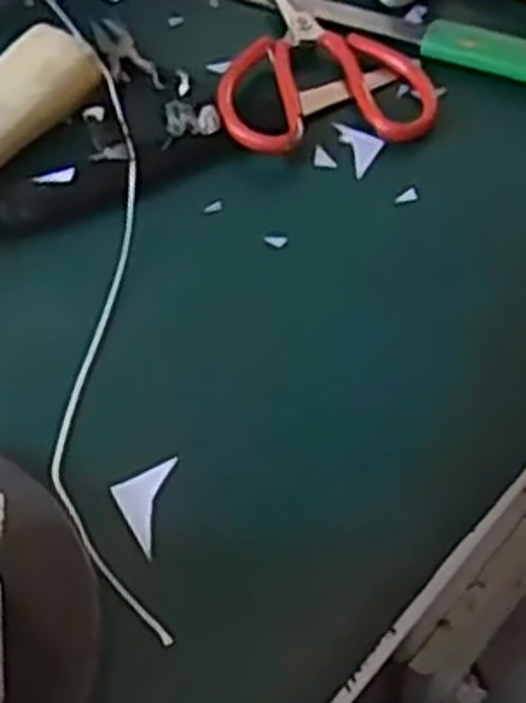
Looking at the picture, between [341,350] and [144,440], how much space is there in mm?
100

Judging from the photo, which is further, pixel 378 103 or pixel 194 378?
pixel 378 103

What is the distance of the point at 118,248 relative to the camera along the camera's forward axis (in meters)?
0.501

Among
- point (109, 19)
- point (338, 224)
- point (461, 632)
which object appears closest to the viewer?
point (338, 224)

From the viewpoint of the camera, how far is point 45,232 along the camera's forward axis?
1.666 ft

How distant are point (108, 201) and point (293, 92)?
0.388ft

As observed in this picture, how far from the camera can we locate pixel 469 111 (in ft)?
1.796

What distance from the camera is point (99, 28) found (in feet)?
1.950

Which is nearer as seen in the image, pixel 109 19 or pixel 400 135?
pixel 400 135

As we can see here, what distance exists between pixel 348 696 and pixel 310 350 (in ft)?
0.532

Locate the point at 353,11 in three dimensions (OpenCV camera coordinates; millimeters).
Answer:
(53, -195, 598)

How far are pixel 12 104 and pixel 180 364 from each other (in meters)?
0.162

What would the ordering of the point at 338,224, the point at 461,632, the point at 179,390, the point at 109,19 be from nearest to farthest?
1. the point at 179,390
2. the point at 338,224
3. the point at 109,19
4. the point at 461,632

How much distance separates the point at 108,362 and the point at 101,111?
0.484 feet

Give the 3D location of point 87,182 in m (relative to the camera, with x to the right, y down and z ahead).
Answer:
(-0.085, -0.082, 0.517)

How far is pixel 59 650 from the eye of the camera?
38.2cm

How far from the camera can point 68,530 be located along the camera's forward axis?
40.8cm

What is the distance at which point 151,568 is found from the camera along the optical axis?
407 mm

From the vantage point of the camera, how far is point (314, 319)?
19.08 inches

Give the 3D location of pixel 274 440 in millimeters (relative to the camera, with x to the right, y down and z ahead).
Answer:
(5, 39, 444)

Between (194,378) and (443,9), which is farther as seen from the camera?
(443,9)

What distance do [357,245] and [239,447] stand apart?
126 mm

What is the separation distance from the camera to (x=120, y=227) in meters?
0.506
